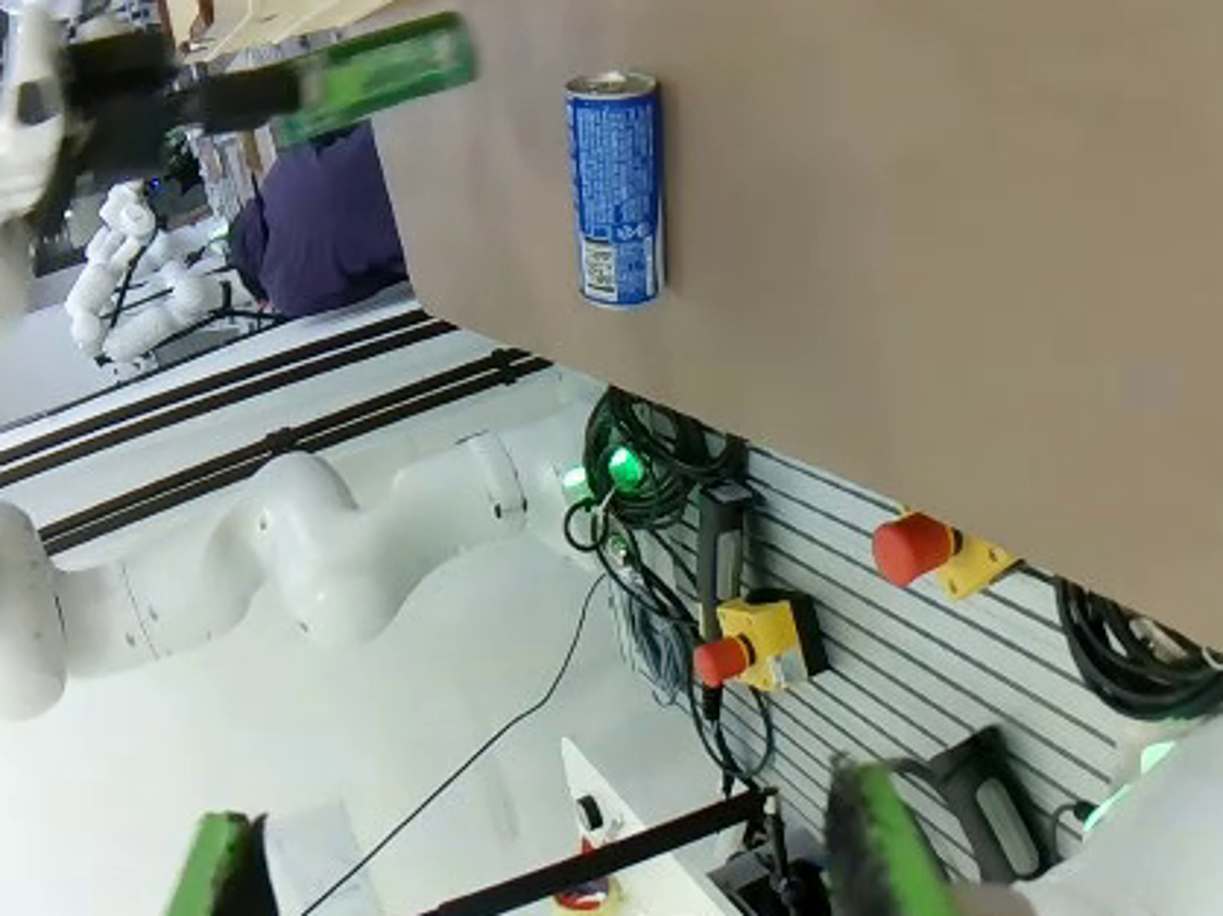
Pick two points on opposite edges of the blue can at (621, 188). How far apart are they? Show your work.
True size: about 4.9 cm
Edge pixels: (575, 192), (660, 186)
Apparent size = sqrt((660 - 575)^2 + (192 - 186)^2) = 85 px
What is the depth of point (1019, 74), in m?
0.336
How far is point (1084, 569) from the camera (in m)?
0.394
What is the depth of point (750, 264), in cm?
54.9
